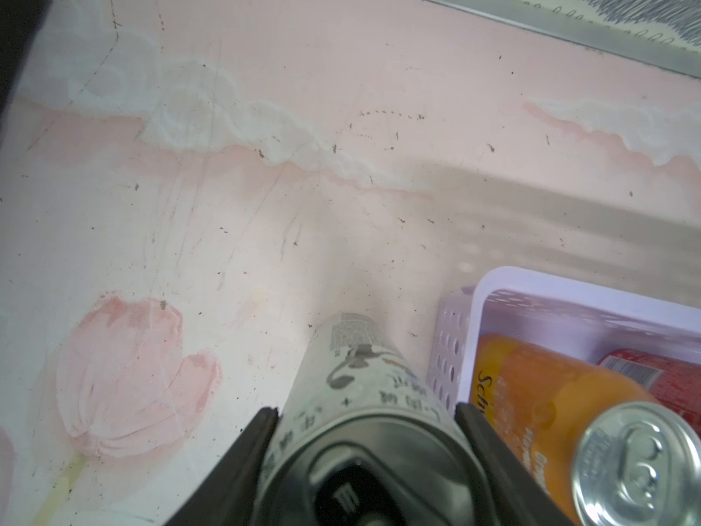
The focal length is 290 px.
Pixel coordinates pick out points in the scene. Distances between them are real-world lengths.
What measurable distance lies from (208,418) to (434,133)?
10.47 inches

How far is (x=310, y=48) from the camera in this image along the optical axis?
24.0 cm

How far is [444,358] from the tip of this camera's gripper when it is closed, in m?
0.097

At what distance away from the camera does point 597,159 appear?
233 millimetres

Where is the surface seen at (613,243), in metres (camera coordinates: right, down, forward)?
(0.214, -0.015, 0.228)

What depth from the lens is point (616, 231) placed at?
0.229m

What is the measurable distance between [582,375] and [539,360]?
0.021m

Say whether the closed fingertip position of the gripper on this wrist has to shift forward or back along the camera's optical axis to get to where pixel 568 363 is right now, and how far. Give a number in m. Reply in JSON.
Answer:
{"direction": "forward", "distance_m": 0.035}

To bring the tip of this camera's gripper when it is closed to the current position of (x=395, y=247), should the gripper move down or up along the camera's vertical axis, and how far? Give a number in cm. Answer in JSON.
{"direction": "up", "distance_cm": 6.0}

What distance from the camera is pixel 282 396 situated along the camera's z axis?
0.220m

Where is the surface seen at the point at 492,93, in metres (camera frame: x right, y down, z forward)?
(0.119, -0.133, 0.237)

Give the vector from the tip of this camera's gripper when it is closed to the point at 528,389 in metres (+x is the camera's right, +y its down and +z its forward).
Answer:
(0.076, 0.005, 0.036)

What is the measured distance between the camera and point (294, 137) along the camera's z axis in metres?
0.235

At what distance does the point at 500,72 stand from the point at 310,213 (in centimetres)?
19.5

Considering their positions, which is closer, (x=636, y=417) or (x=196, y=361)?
(x=636, y=417)

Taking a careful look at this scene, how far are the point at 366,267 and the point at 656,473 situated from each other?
0.569ft

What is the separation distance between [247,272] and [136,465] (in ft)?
0.479

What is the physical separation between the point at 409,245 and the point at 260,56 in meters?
0.187

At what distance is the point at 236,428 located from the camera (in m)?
0.220

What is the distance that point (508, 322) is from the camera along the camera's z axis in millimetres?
220

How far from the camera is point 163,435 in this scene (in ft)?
0.720

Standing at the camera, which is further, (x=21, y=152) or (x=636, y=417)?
(x=21, y=152)

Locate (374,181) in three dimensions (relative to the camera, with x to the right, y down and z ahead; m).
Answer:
(0.019, -0.061, 0.232)

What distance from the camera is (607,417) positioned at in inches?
4.22

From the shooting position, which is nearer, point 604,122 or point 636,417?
point 636,417
